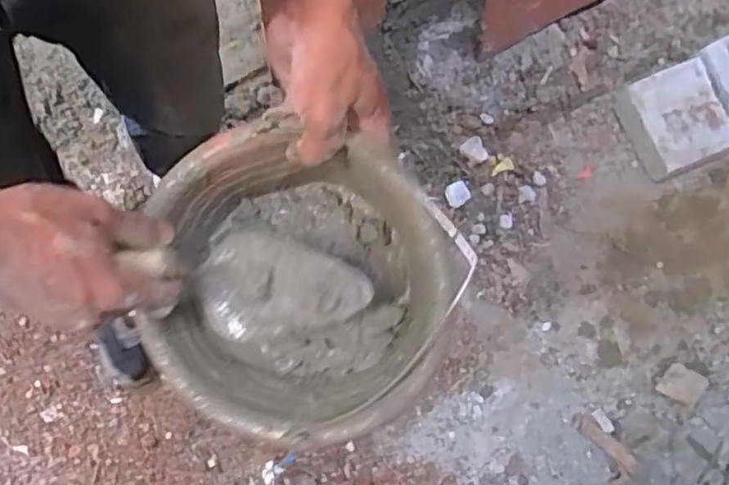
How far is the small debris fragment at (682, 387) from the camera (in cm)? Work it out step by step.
Edge pixels: (663, 374), (703, 395)
Actual span ≈ 8.4 cm
Span in the image = sqrt((703 - 663)^2 + (395 - 374)^2) = 45 px
Focal length ≈ 630 px
Distance from the camera = focal length * actual span / span in the image = 630 * 8.4 / 45 = 117.6 cm
